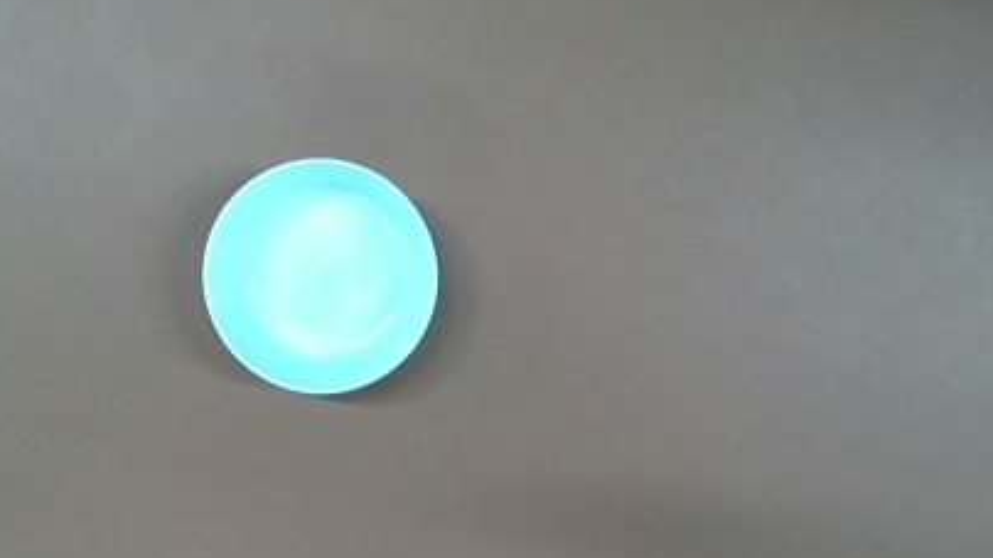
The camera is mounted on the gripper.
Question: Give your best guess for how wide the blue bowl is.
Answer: 12.6 centimeters.

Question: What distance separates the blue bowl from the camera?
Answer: 52.4 centimeters.

